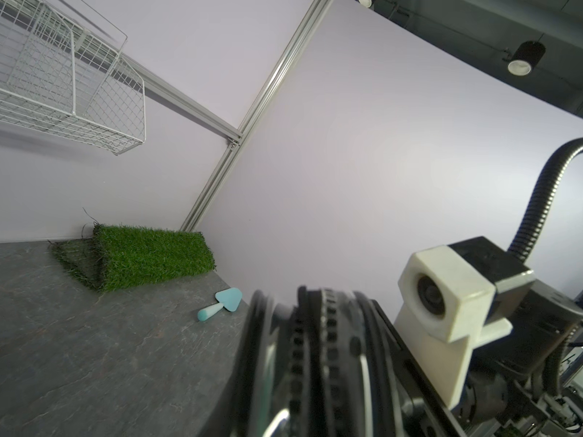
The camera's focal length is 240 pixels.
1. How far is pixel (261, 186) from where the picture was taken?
About 840 mm.
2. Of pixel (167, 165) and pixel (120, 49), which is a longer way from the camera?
Pixel (167, 165) is more distant.
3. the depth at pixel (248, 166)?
Approximately 861 mm.
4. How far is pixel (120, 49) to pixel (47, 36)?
Around 100 mm, point to point.
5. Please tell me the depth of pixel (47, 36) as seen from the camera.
374 mm, roughly.
